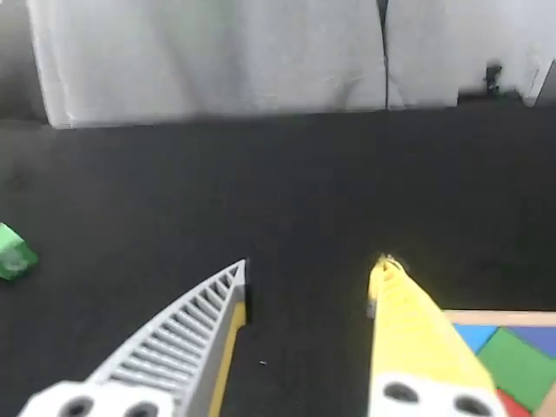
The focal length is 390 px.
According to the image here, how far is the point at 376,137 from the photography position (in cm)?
41.8

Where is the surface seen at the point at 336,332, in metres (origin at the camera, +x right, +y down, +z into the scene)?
(0.046, 0.087, 0.267)

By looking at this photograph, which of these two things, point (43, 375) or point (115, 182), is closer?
point (43, 375)

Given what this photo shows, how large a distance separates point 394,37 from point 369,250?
0.948ft

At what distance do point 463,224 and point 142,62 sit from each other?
405 millimetres

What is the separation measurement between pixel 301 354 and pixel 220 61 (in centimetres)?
36.7

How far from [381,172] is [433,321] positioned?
295 mm

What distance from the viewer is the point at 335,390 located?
0.785 ft

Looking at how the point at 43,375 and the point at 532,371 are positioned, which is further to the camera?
the point at 43,375

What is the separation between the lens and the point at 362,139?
1.373ft

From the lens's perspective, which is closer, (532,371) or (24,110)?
(532,371)

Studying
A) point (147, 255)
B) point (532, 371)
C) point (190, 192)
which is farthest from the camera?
point (190, 192)

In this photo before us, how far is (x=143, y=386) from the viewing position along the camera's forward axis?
0.08 m

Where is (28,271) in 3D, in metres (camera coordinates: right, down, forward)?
(-0.203, 0.057, 0.335)

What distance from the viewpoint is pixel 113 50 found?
18.98 inches

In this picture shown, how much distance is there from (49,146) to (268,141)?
0.875ft

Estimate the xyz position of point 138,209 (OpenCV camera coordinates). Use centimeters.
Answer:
(-12.4, 0.6, 37.7)

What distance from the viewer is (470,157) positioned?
37.7 cm

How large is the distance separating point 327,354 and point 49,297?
21.9 centimetres

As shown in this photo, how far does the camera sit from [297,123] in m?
0.46

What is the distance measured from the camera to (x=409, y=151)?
39.5 centimetres

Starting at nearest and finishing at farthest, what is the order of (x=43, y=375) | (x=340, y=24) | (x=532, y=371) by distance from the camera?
(x=532, y=371) → (x=43, y=375) → (x=340, y=24)

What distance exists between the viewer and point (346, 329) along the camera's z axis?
26.8cm
